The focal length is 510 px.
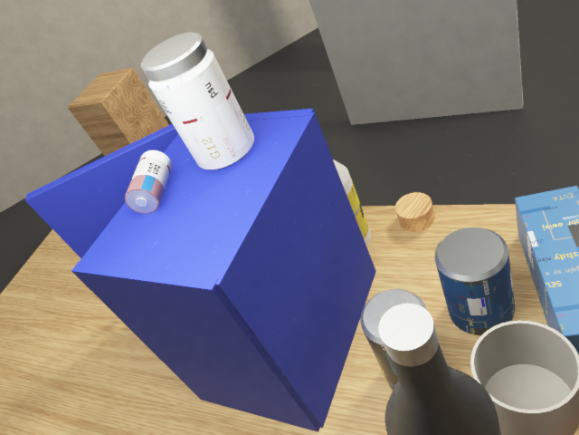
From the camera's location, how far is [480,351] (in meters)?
0.502

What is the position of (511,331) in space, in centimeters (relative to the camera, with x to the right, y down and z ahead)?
(21.8, 11.1, 50.4)

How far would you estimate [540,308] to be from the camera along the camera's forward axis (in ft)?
1.916

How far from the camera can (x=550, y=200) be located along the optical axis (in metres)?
0.596

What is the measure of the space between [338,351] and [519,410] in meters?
0.218

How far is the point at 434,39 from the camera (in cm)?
176.4

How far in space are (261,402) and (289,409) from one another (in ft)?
0.118

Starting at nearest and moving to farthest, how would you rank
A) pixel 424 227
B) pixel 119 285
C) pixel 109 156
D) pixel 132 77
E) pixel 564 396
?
1. pixel 119 285
2. pixel 564 396
3. pixel 109 156
4. pixel 424 227
5. pixel 132 77

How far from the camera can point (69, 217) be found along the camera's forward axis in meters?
0.658

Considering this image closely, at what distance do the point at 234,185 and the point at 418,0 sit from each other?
4.766 ft

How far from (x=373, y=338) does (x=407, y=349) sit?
22.8 centimetres

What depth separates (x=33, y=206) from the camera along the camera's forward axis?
0.637m

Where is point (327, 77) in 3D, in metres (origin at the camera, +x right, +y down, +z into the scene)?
(0.189, -0.687, 2.522)

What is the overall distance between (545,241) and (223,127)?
1.208 ft

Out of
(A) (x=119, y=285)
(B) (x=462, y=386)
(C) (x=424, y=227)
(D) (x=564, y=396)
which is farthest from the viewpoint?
(C) (x=424, y=227)

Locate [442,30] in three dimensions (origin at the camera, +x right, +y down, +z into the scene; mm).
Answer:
(517, -630, 1731)

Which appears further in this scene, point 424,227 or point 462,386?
point 424,227

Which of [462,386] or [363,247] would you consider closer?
[462,386]

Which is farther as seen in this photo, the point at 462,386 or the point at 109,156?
the point at 109,156

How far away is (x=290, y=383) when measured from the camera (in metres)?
0.510

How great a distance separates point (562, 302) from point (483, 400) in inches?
8.72

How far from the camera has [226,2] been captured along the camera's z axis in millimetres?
2690

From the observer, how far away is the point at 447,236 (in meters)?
0.561
